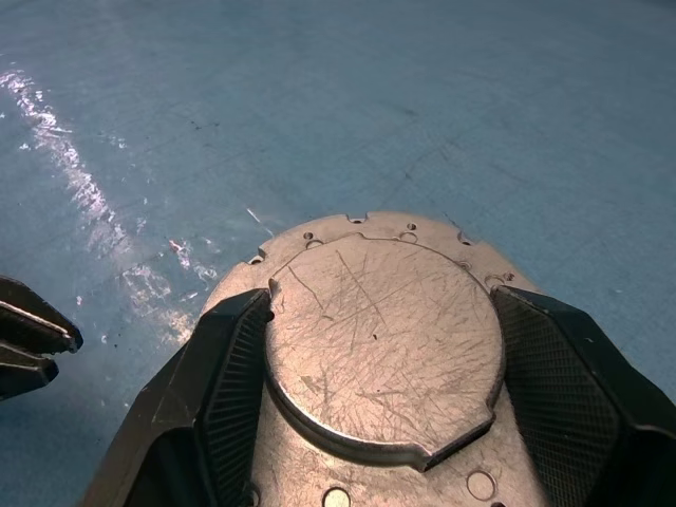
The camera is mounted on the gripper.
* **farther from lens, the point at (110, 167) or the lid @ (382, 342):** point at (110, 167)
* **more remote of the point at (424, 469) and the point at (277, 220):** point at (277, 220)
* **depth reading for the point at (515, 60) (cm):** 27
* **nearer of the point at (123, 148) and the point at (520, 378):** point at (520, 378)
